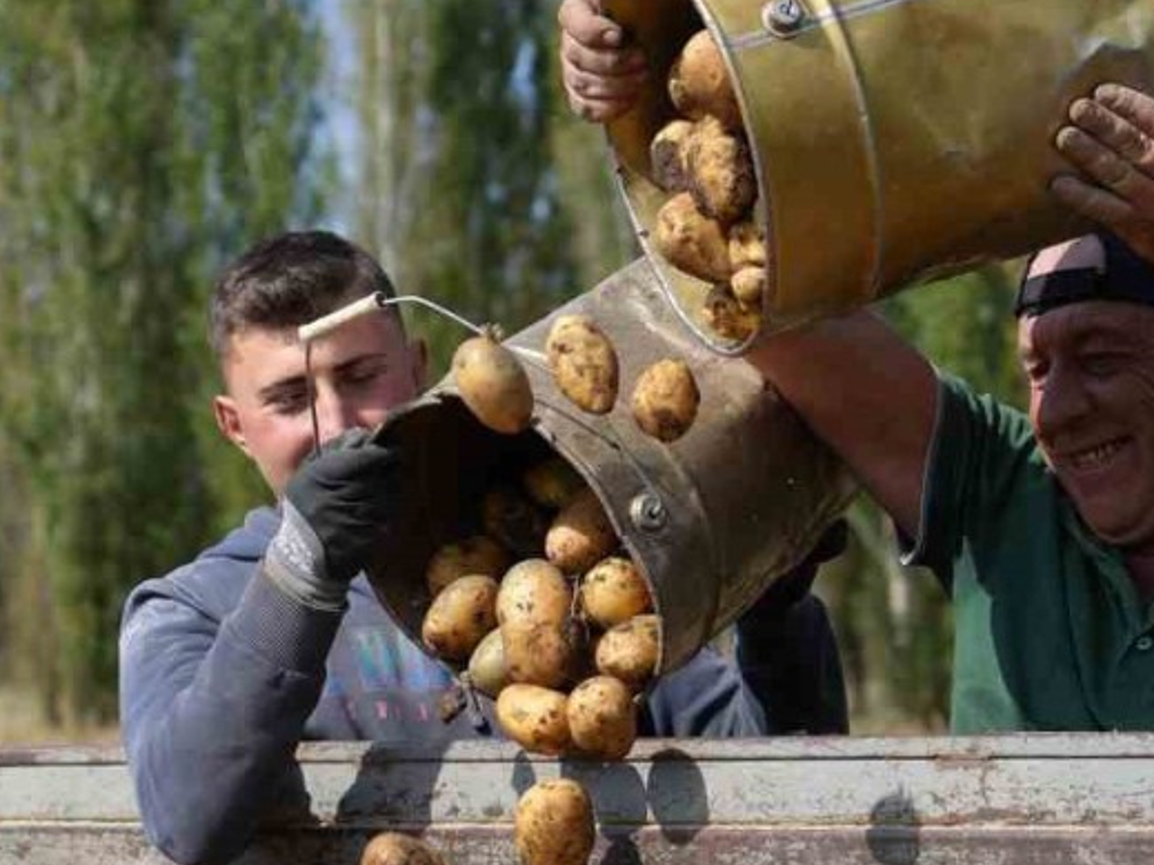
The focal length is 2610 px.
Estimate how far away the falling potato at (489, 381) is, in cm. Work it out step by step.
Edge pixels: (458, 346), (531, 424)
Physical size ~ 15.9 cm
Size in pixels = sqrt((531 - 458)**2 + (424 - 346)**2) = 107 px
Depth = focal length * physical size / size in pixels = 2610 * 15.9 / 107 = 387.8 cm
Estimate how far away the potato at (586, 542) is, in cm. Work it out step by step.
Edge pixels: (546, 559), (609, 519)
Physical size ~ 11.4 cm
Size in pixels = sqrt((609 - 546)**2 + (559 - 519)**2) = 75 px
Depth = focal length * physical size / size in pixels = 2610 * 11.4 / 75 = 396.7 cm
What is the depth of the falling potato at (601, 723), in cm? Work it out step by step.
Edge pixels: (602, 674), (602, 761)
Physical size ~ 12.5 cm
Size in pixels = 761 - 674 = 87 px
Depth = focal length * physical size / size in pixels = 2610 * 12.5 / 87 = 375.0 cm
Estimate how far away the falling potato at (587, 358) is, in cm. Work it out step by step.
Edge pixels: (565, 315), (603, 414)
Physical size ~ 15.9 cm
Size in pixels = sqrt((603 - 565)**2 + (414 - 315)**2) = 106 px
Depth = focal length * physical size / size in pixels = 2610 * 15.9 / 106 = 391.5 cm
